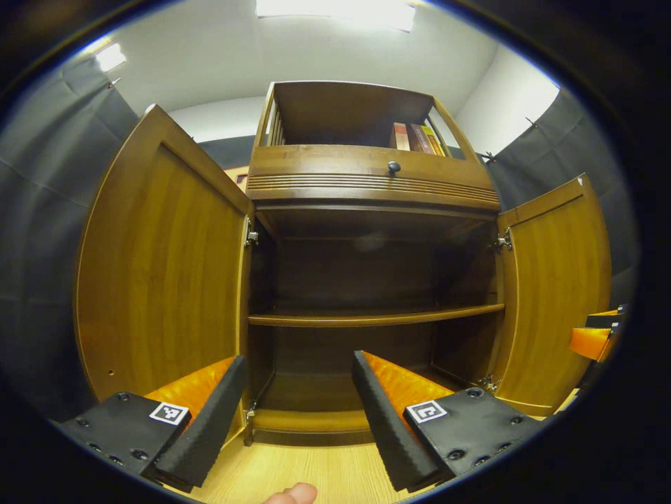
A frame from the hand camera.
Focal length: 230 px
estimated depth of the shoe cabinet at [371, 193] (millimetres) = 376
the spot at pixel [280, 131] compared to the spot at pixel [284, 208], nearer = spot at pixel [284, 208]
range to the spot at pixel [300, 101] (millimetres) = 591
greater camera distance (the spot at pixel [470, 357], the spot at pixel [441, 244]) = spot at pixel [441, 244]
